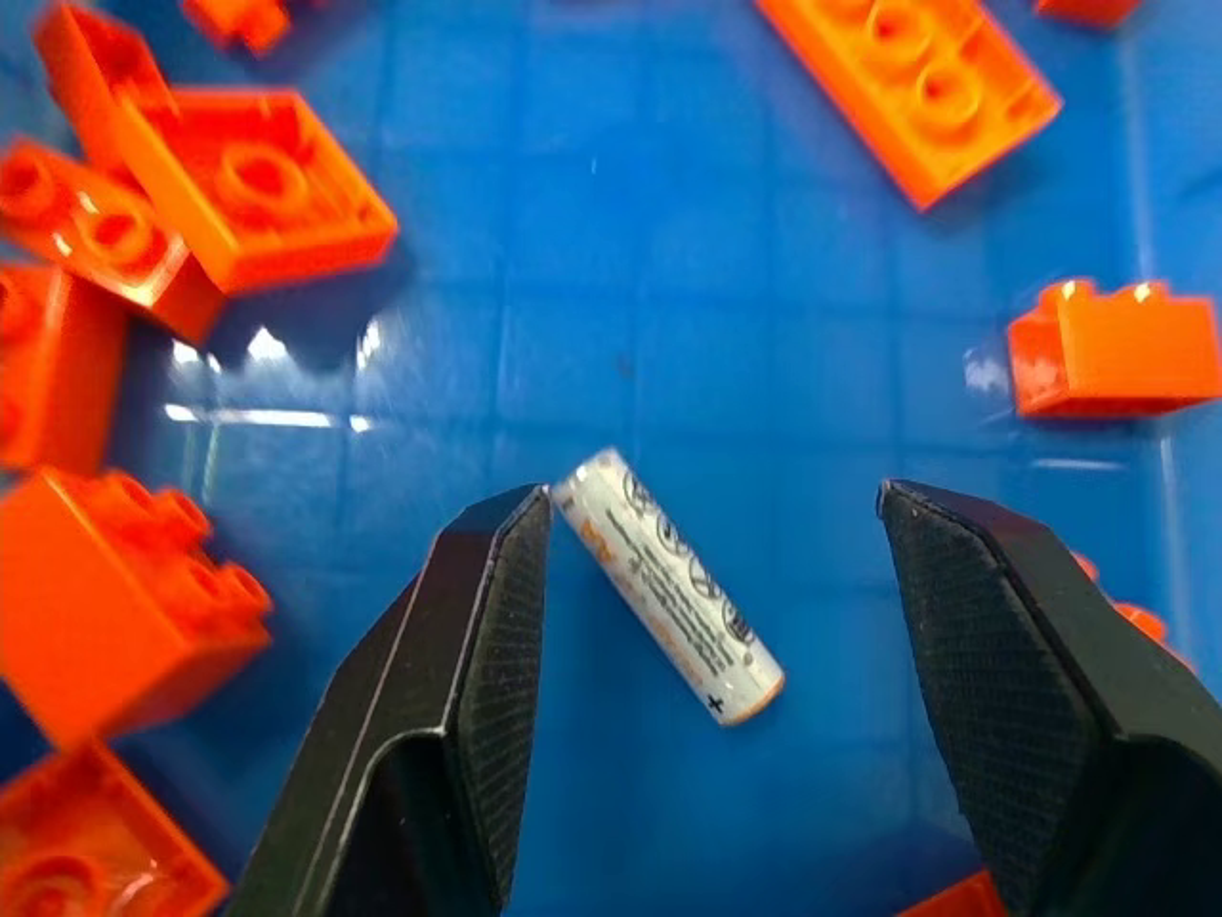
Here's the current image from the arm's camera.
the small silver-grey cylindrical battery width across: 13 mm.
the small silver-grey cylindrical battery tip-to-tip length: 48 mm.
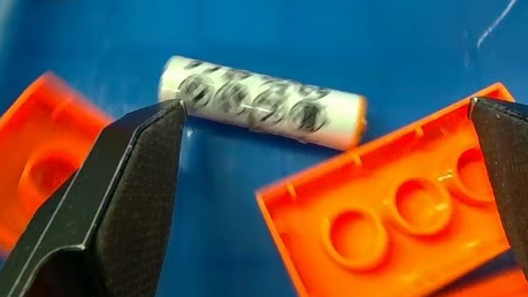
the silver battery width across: 14 mm.
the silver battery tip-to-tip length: 50 mm.
